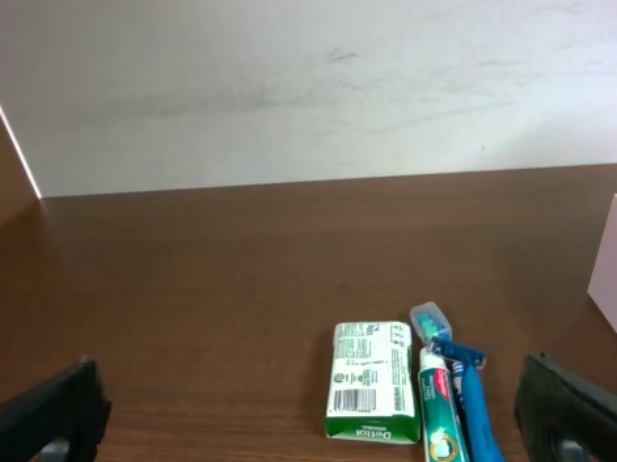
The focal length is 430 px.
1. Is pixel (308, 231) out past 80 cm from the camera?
no
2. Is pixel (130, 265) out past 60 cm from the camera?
no
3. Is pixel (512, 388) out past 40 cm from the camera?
no
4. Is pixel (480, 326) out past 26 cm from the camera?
yes
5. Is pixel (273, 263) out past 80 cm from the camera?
no
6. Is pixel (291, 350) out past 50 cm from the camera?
no
